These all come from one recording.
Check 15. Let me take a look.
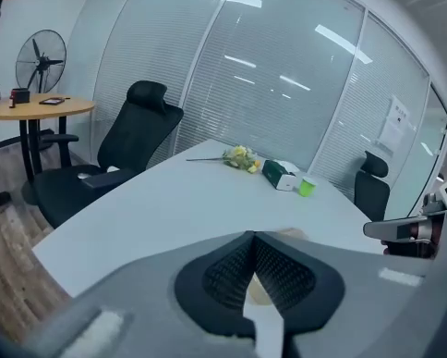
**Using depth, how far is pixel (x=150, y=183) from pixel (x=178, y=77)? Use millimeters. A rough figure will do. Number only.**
906

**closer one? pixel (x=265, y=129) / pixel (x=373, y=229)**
pixel (x=373, y=229)

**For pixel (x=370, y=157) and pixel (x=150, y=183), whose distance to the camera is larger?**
pixel (x=370, y=157)

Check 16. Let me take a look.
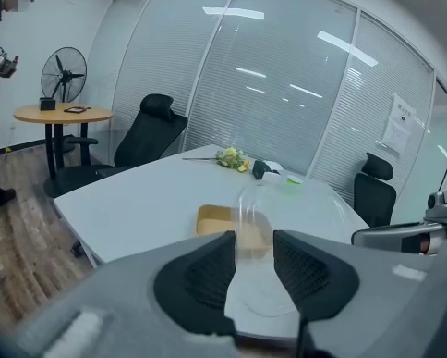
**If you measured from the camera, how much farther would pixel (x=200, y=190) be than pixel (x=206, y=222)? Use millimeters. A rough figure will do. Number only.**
135

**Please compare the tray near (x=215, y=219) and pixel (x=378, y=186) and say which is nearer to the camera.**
tray near (x=215, y=219)

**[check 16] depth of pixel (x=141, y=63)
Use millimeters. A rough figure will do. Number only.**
1053

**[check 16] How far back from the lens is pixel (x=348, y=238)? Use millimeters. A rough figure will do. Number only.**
350

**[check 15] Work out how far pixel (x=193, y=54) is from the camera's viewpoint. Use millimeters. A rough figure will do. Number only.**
775

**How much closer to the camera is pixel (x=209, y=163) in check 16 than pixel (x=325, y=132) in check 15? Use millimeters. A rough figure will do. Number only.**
132

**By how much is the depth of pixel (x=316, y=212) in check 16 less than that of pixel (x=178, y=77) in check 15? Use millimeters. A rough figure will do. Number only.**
374

